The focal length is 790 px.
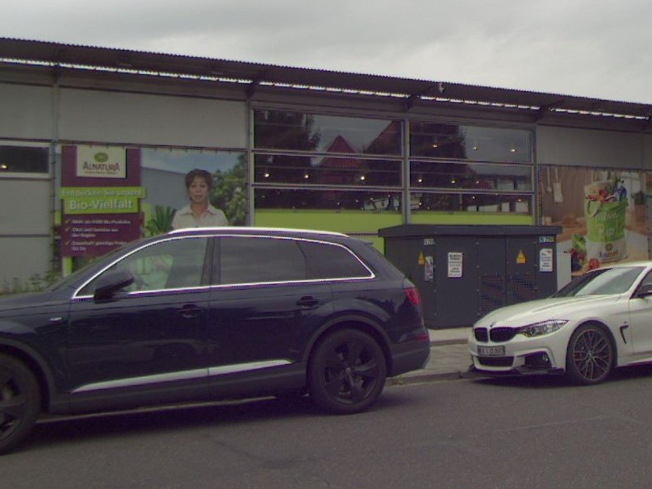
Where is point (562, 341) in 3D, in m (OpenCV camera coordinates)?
(2.61, 1.03, 8.60)

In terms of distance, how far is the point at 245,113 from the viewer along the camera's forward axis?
1685 cm

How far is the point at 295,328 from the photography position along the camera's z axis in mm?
7301

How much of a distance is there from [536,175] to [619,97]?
110 inches

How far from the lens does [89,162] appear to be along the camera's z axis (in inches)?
615

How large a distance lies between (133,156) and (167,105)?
1227 millimetres

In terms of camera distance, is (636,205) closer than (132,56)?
No

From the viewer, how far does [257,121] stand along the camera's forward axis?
21.1 metres

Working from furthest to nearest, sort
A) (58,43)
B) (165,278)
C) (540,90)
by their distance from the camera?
1. (540,90)
2. (58,43)
3. (165,278)

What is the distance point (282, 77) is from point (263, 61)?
2.72 ft

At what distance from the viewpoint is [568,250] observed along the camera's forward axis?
2017 centimetres

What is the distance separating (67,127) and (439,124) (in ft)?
30.6

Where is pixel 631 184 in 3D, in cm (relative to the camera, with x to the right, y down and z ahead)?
(838, -157, 2100)

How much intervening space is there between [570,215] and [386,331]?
537 inches

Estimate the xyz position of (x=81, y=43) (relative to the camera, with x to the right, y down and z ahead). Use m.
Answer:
(-4.60, -3.67, 15.43)

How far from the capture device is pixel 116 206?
1583cm

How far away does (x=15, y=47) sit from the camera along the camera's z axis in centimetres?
1487

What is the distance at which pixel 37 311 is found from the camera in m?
6.56

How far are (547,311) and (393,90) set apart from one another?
10188 mm

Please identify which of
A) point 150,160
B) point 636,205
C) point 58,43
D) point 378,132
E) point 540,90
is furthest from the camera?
point 378,132

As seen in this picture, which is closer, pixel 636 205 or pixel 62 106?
pixel 62 106

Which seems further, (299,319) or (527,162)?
(527,162)

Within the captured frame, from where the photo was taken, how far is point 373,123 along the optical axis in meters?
18.8
